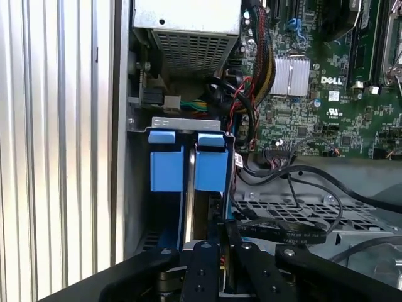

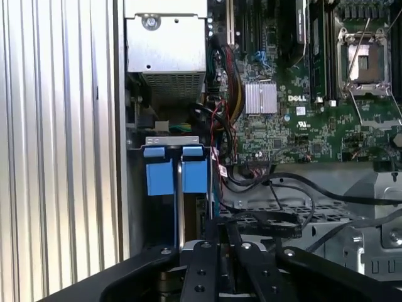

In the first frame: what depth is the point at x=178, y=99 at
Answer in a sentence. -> The point at x=178, y=99 sits 21.0 cm from the camera.
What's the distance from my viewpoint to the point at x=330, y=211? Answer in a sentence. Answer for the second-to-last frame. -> By my estimate, the point at x=330, y=211 is 29.2 cm from the camera.
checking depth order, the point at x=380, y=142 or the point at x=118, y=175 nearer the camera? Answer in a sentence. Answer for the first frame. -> Of the point at x=380, y=142 and the point at x=118, y=175, the one in front from the camera's view is the point at x=118, y=175.
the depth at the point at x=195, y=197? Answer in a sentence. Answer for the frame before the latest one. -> The distance between the lens and the point at x=195, y=197 is 17.1 cm.
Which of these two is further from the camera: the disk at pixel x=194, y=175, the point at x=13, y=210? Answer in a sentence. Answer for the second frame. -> Between the disk at pixel x=194, y=175 and the point at x=13, y=210, the one lying at greater depth is the point at x=13, y=210.
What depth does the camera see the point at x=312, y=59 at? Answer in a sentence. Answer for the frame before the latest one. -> The distance from the camera to the point at x=312, y=59 comes out to 29.5 cm.
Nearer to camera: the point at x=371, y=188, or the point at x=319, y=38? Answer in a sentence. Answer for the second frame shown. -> In the depth comparison of the point at x=371, y=188 and the point at x=319, y=38, the closer one is the point at x=371, y=188.
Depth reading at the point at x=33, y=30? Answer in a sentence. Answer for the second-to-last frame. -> Measured from the camera, the point at x=33, y=30 is 28.8 cm away.
